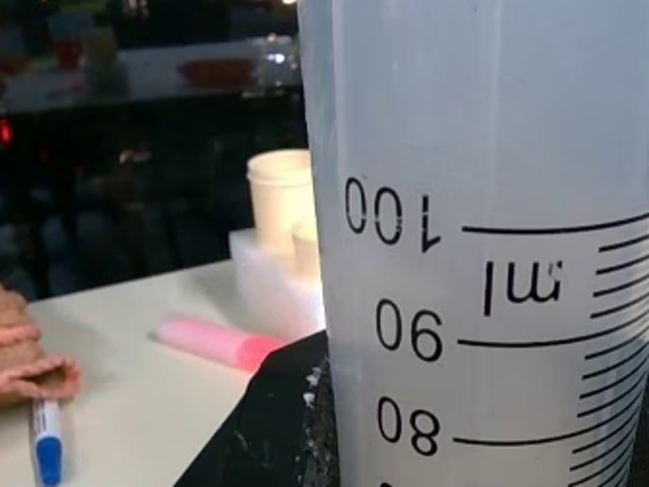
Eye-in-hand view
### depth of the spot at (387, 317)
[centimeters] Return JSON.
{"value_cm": 6.7}

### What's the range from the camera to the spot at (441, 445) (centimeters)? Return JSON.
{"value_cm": 6.9}

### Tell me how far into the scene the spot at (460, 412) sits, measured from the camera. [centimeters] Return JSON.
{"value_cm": 6.7}

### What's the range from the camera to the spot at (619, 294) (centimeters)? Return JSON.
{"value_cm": 6.4}

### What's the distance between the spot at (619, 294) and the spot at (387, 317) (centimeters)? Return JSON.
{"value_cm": 2.0}

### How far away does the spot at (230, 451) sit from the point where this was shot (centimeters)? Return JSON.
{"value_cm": 7.0}

